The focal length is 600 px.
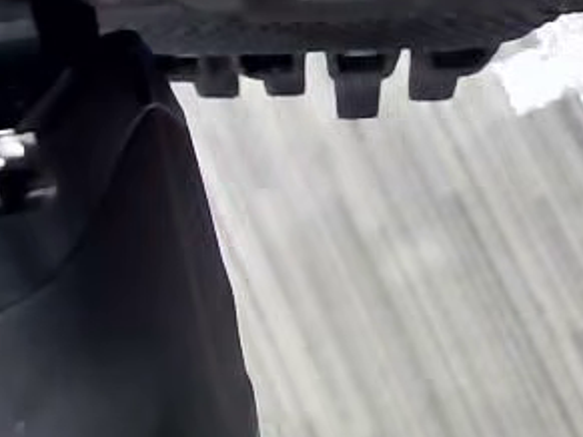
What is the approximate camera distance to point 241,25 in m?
0.069

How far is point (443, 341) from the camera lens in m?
0.753

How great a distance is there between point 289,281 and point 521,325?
0.285 metres

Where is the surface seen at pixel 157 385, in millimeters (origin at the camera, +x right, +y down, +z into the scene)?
(-14, 17, 63)

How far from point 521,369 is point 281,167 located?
1.193 ft

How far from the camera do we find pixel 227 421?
0.258ft

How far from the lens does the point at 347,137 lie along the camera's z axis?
0.722m

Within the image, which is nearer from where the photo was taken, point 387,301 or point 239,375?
point 239,375

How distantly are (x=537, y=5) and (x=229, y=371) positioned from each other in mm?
59

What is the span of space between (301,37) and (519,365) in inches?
28.48

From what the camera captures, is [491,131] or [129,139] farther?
[491,131]

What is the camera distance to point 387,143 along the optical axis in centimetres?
70.5

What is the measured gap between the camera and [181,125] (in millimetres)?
76

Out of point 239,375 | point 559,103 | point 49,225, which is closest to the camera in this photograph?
point 49,225

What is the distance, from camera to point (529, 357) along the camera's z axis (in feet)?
2.349

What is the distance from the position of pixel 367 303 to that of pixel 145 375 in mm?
731

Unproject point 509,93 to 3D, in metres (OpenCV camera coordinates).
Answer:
(0.228, -0.132, 0.638)

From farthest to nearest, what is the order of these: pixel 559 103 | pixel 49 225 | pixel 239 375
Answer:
pixel 559 103 → pixel 239 375 → pixel 49 225

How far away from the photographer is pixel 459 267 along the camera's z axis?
2.352 feet

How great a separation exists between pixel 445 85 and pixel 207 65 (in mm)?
44

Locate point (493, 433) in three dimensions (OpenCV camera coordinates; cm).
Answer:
(23.8, 25.3, 76.2)

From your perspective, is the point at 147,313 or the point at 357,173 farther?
the point at 357,173

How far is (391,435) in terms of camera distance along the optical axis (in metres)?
0.823
